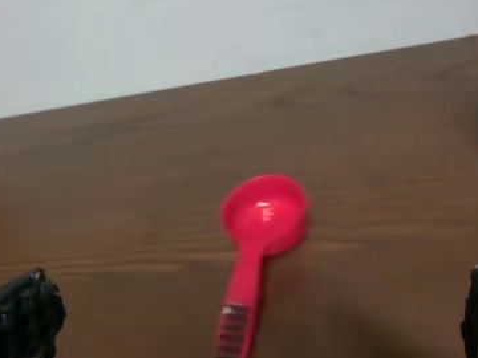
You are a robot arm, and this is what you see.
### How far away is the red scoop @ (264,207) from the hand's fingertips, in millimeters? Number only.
248

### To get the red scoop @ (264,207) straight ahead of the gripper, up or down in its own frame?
down

